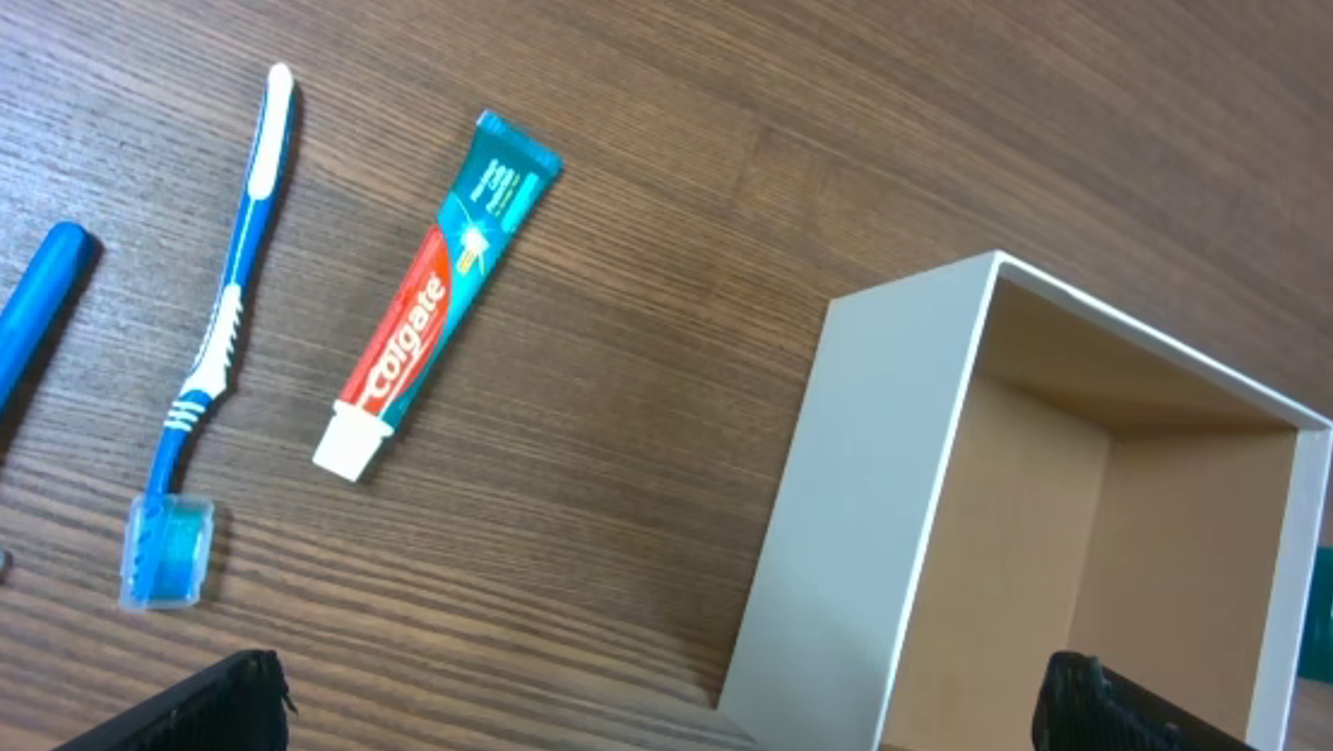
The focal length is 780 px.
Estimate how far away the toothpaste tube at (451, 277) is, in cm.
29.1
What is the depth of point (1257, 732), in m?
0.30
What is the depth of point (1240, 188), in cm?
45.2
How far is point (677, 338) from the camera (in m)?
0.32
